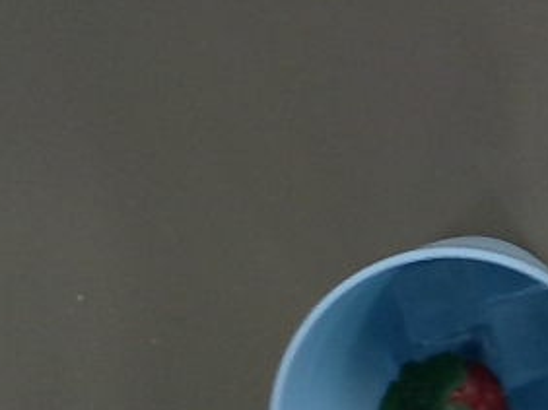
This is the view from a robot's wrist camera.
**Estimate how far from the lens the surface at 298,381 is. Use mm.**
approximately 206mm

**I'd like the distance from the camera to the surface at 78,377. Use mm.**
approximately 303mm

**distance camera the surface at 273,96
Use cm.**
approximately 27.5cm

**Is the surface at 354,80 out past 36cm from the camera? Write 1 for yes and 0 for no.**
0

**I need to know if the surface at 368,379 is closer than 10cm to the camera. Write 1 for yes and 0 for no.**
0

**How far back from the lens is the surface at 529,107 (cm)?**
approximately 25.5cm

